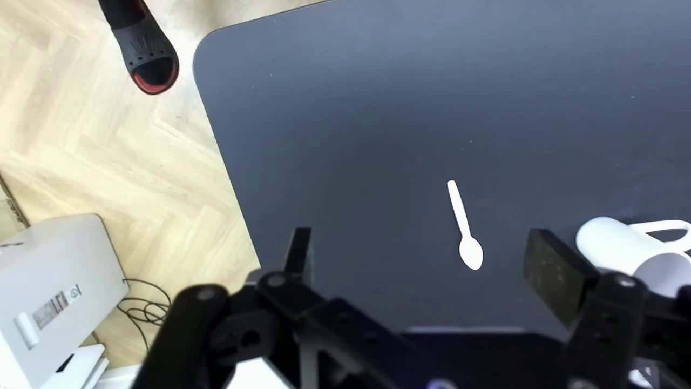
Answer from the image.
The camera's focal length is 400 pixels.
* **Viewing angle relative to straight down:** 19 degrees
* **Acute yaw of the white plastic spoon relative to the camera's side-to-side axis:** 65 degrees
